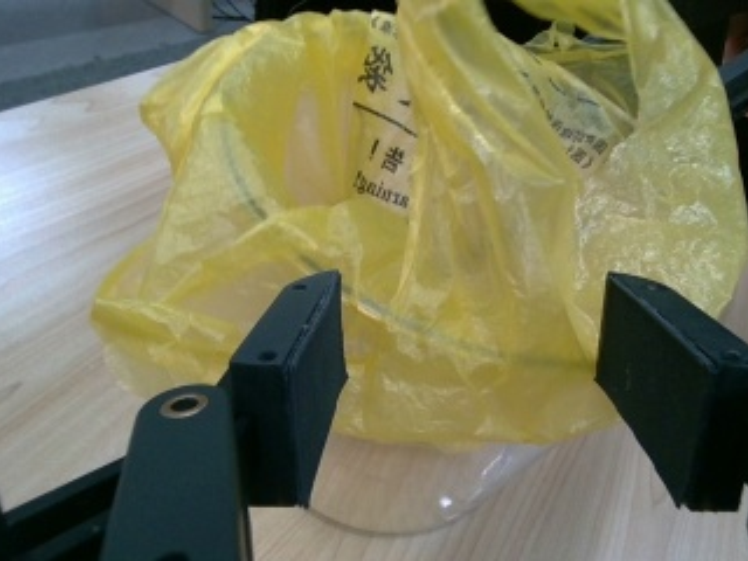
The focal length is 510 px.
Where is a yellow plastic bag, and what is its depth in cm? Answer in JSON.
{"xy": [471, 169], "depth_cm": 14.2}
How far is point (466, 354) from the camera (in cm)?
14.0
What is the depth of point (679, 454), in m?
0.078
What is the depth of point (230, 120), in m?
0.169
